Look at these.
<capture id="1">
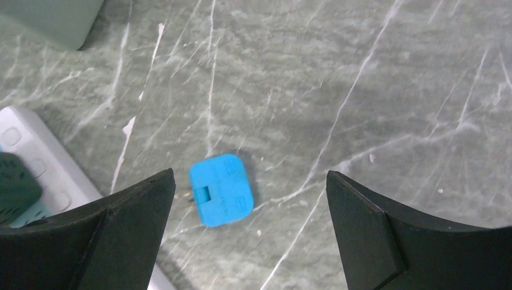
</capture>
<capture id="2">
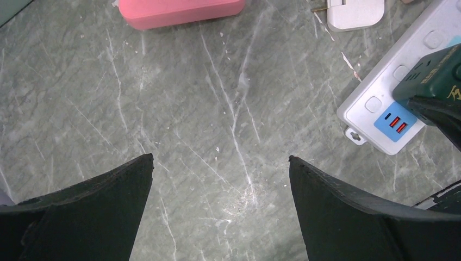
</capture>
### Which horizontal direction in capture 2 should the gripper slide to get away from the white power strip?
Left.

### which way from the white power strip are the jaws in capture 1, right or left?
Right.

